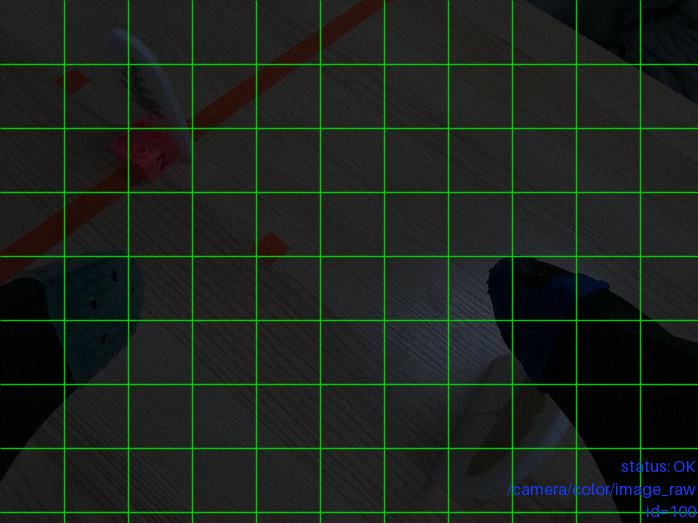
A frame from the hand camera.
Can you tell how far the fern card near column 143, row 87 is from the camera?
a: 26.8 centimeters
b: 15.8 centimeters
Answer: a
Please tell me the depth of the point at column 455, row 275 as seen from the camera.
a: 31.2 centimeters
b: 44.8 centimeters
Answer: a
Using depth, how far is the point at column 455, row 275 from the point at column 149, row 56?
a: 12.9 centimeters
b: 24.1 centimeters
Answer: b
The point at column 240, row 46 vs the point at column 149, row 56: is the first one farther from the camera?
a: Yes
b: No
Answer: a
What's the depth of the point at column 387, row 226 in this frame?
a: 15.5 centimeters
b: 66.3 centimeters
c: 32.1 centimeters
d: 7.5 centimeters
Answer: c
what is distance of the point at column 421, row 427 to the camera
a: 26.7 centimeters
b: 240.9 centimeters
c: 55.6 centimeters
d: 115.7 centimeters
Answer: a
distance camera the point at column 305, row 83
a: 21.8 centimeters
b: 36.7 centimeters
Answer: b
